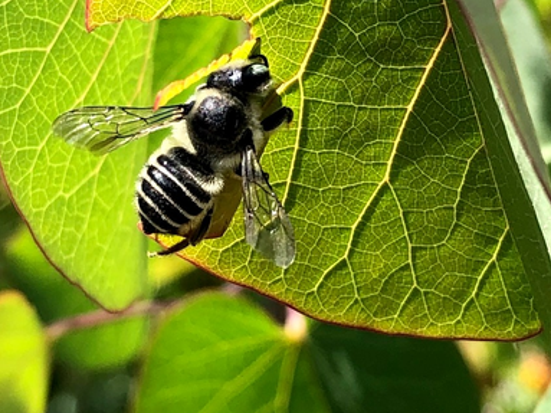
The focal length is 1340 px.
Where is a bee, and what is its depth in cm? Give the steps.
Location: (202, 159)
Endpoints: (66, 112), (288, 216)
Apparent span = sqrt((288 - 66)**2 + (216 - 112)**2) = 245 px
Actual span ~ 1.4 cm
Depth = focal length * actual span / apparent span = 1340 * 1.4 / 245 = 7.7 cm
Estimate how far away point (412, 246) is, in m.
0.067
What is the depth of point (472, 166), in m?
0.066
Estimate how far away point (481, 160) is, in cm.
6.6
